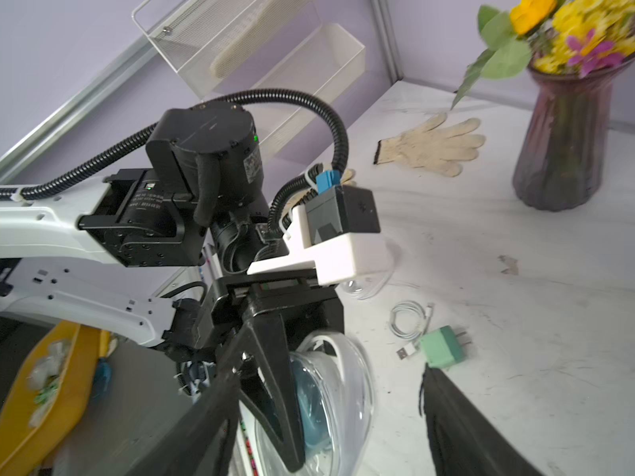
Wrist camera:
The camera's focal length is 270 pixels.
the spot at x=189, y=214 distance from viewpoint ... 0.228 meters
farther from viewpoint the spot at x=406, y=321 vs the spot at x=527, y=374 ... the spot at x=406, y=321
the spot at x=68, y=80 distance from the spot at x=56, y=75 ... 0.016 meters
